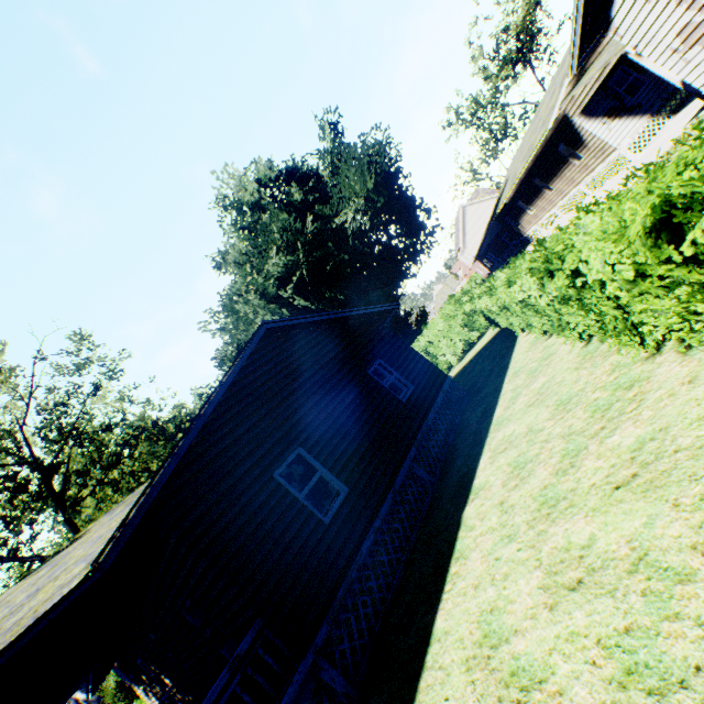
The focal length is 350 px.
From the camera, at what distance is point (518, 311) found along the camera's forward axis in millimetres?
9578

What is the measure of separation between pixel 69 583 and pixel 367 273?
27706 mm

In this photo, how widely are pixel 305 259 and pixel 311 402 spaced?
20.6 meters

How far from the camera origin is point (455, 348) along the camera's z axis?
827 inches

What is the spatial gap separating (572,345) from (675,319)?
429cm

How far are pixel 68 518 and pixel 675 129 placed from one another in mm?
38251

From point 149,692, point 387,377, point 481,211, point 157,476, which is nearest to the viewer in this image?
point 157,476

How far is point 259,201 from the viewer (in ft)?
118

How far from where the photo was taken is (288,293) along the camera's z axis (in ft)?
91.0

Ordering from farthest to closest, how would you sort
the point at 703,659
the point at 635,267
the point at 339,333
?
1. the point at 339,333
2. the point at 635,267
3. the point at 703,659

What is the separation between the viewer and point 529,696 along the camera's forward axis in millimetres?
3365

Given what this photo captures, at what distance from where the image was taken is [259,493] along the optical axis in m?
7.41

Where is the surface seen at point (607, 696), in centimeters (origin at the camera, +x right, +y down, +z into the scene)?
(205, 276, 282)

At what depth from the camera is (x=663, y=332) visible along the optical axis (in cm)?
427

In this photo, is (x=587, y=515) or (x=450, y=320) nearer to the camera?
(x=587, y=515)

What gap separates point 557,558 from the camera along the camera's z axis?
14.0 ft

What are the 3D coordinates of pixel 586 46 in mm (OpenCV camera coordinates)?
(7339, -9539, 11000)

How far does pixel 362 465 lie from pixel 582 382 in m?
5.31

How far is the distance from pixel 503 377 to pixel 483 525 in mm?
6237

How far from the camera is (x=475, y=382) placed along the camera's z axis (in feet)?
47.1

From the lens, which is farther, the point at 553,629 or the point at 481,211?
the point at 481,211

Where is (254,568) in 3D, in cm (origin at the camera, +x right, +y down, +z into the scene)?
(-178, 396, 645)

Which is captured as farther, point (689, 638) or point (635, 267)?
point (635, 267)
